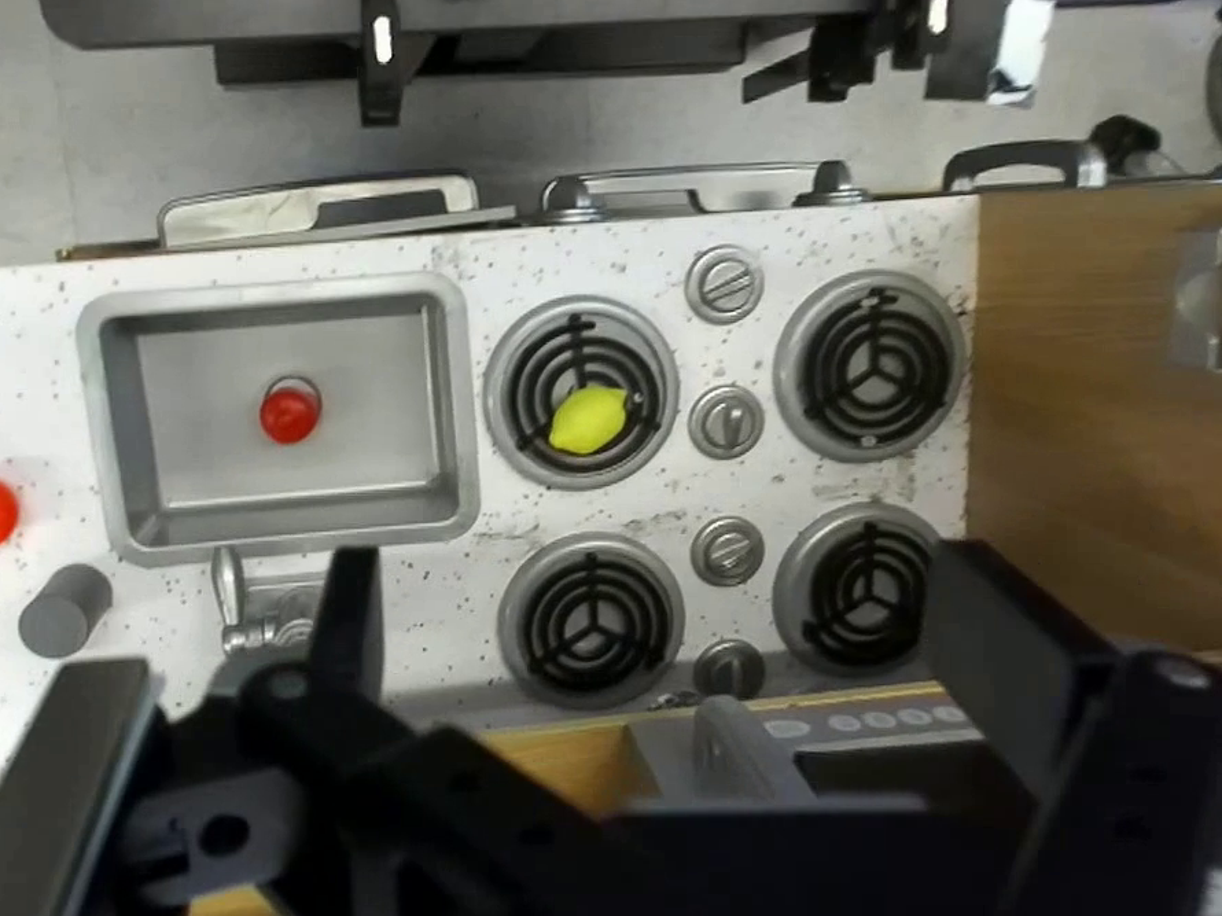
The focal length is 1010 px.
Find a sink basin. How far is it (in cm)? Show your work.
Position in the image: (187, 350)
Edges: (93, 433), (472, 401)
Apparent size = sqrt((472 - 93)^2 + (433 - 401)^2) = 380 px
Physical size ≈ 25.1 cm
Depth = focal length * physical size / apparent size = 1010 * 25.1 / 380 = 66.7 cm
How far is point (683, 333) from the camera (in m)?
0.684
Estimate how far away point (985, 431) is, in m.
0.700
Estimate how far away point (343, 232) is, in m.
0.730
